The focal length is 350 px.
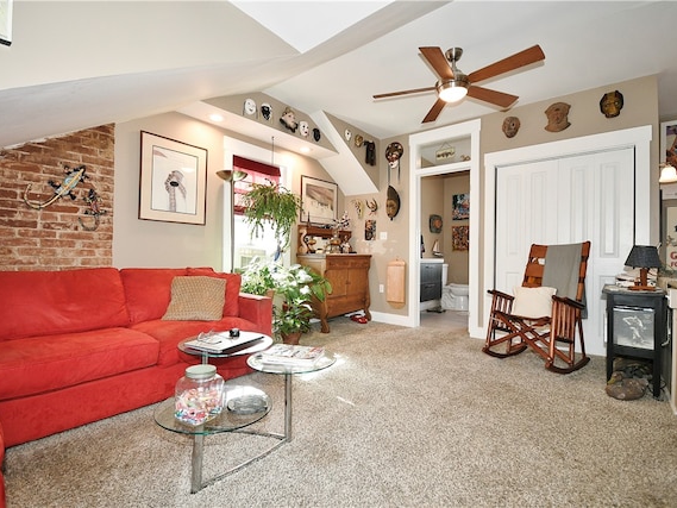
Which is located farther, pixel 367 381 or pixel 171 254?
pixel 171 254

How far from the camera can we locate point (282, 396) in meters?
2.35

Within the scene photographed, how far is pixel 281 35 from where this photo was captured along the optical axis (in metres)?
2.24

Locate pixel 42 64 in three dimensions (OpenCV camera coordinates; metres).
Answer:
(-1.15, -0.73, 1.38)

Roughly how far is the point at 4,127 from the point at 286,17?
1655 mm

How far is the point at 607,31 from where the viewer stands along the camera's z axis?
255cm

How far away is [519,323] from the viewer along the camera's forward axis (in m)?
3.10

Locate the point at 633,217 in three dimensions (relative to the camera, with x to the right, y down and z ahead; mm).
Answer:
(2786, -347, 3208)

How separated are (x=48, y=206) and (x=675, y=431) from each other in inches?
169

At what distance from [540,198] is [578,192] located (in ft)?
1.14

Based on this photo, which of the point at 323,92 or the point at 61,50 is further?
the point at 323,92

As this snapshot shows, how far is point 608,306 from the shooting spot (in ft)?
8.39

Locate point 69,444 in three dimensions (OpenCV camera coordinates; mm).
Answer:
(-1331, 945, 1762)

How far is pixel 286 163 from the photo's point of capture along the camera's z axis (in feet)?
14.6

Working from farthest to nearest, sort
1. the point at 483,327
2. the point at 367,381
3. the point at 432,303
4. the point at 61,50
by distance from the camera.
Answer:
the point at 432,303
the point at 483,327
the point at 367,381
the point at 61,50

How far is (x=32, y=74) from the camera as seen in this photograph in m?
1.36

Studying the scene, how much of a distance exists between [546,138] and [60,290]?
4516 millimetres

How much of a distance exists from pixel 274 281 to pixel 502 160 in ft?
9.47

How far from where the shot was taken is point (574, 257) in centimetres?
317

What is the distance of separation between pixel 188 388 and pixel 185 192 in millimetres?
2515

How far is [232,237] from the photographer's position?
3685 millimetres

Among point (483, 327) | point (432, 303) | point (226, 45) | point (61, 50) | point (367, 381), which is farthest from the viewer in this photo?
point (432, 303)

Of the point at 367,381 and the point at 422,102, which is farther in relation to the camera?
the point at 422,102
